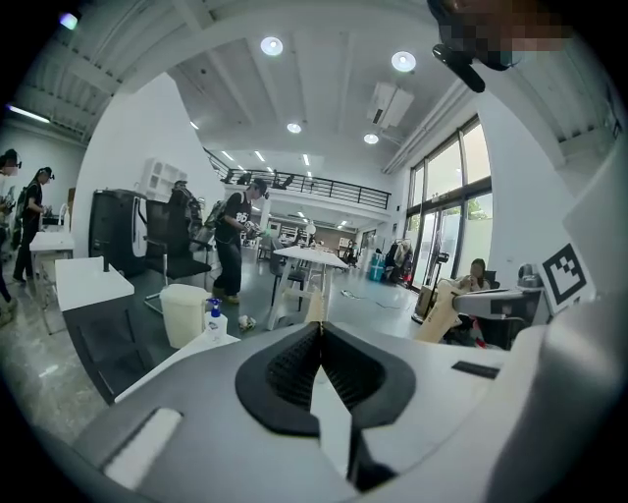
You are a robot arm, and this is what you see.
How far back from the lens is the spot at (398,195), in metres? 5.026 m
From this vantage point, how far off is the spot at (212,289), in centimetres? 164.2 cm
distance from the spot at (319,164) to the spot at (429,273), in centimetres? 592.7 cm
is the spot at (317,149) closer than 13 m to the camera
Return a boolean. true
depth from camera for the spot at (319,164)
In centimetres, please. 608.2 cm
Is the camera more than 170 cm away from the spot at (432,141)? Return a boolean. true
